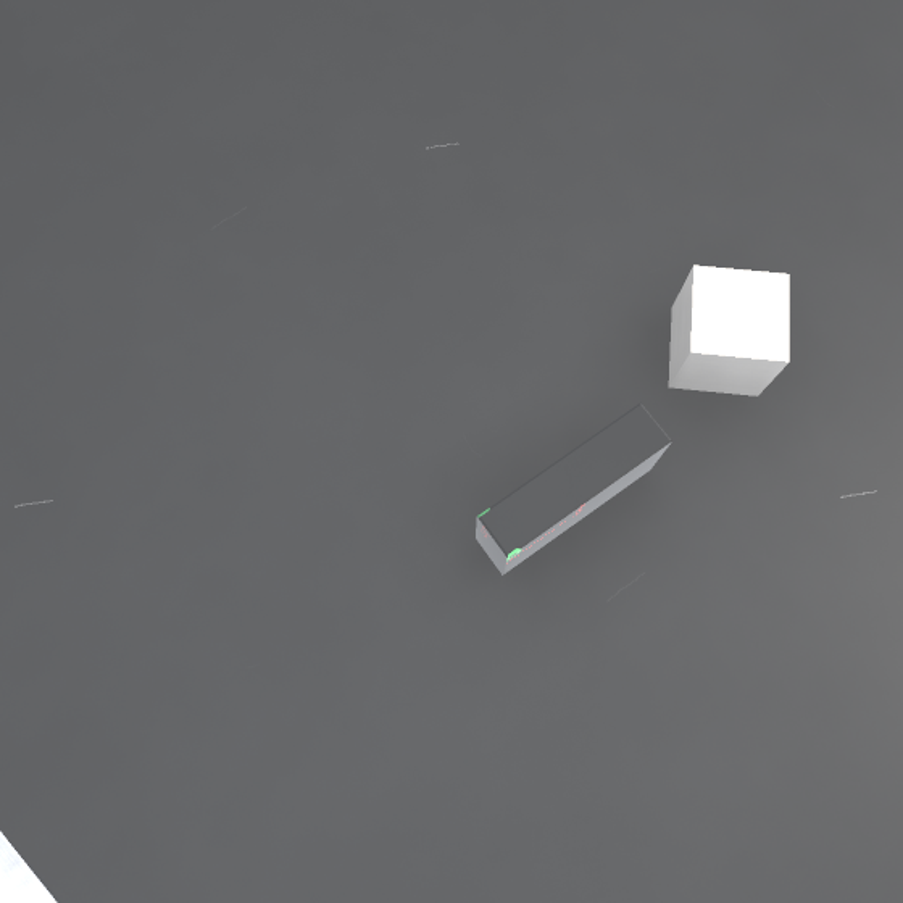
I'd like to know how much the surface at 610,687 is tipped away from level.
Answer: 0 degrees
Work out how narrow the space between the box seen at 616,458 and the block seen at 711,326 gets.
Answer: 27 millimeters
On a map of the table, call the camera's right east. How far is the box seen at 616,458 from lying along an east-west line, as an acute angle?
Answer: 35 degrees
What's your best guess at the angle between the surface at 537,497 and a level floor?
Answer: 0 degrees
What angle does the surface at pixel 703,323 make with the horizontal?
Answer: 0 degrees
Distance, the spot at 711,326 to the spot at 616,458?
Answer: 61 millimeters
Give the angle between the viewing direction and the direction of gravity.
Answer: 17 degrees
